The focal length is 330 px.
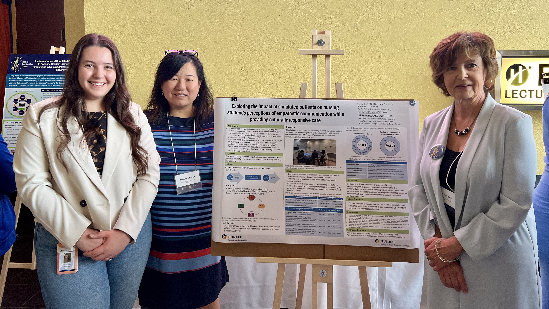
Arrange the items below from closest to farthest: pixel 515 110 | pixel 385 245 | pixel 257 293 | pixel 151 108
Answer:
pixel 515 110 → pixel 385 245 → pixel 151 108 → pixel 257 293

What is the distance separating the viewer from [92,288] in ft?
4.22

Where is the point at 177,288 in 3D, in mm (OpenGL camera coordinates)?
(-477, -655, -1609)

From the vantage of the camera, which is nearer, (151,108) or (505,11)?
(151,108)

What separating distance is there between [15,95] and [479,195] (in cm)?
285

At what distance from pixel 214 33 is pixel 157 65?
0.51m

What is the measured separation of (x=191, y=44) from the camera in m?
2.54

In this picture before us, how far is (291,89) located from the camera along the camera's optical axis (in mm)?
2570

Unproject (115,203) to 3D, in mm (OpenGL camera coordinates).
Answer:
(-666, -207, -1375)

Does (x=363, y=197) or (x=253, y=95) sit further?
(x=253, y=95)

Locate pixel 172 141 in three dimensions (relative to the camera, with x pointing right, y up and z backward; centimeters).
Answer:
(-52, 7, -167)

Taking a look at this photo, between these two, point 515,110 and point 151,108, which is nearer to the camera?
point 515,110

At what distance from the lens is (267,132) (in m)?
1.48

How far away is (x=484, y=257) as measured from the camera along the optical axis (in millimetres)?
1190

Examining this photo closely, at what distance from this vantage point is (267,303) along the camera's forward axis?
2301 millimetres

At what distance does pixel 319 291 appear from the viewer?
86.4 inches

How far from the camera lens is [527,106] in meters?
2.42

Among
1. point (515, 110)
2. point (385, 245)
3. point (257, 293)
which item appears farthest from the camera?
point (257, 293)

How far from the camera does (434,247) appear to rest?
1301 mm

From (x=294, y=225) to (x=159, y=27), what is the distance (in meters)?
1.95

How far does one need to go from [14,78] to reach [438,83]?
2.73 m

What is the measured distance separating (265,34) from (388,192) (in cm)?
165

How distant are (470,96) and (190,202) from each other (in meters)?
1.32
